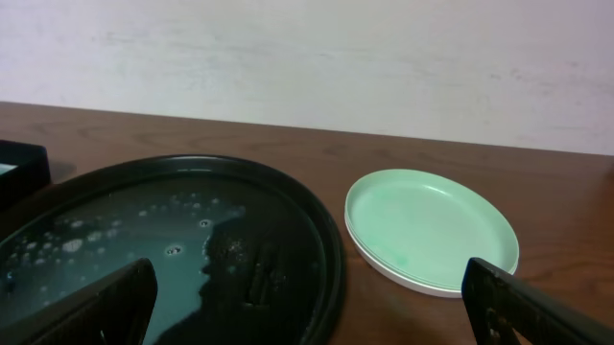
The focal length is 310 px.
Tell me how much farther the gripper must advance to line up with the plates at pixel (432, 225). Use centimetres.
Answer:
24.3 centimetres
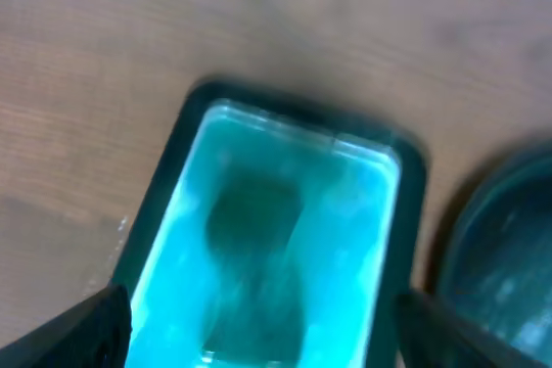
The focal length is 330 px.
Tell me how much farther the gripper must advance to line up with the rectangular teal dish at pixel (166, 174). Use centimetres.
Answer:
15.9 centimetres
